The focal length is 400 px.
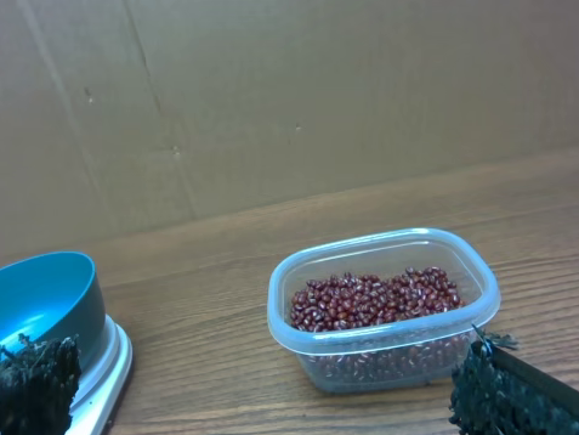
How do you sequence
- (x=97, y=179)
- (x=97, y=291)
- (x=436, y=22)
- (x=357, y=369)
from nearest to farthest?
(x=357, y=369) < (x=97, y=291) < (x=436, y=22) < (x=97, y=179)

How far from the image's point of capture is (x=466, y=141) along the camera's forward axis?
61.0 cm

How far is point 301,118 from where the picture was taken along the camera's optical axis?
0.59 metres

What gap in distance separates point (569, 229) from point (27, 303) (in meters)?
0.56

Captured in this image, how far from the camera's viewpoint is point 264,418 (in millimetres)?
292

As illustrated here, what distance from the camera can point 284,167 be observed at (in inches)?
24.39

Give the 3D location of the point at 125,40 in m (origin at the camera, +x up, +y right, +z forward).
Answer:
(0.246, -0.228, 0.536)

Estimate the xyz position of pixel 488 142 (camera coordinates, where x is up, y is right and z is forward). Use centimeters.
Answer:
(11.4, 30.4, 61.1)

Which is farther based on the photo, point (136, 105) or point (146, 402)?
point (136, 105)

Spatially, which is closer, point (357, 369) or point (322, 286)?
point (357, 369)

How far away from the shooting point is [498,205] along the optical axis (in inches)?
19.45

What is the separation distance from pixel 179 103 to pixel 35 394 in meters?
0.55

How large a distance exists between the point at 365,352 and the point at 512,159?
0.48 meters

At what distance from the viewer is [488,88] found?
0.58m

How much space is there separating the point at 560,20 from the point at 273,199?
46.8 cm

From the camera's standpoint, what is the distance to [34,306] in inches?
15.06

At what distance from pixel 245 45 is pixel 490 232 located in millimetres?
394

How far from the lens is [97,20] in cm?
52.3

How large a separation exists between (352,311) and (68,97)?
0.52 metres

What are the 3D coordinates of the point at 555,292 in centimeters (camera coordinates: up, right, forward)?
(-6.5, 23.0, 34.8)

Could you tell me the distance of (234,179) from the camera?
626mm

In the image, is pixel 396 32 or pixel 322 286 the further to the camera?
pixel 396 32

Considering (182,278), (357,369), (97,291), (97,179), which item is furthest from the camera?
(97,179)
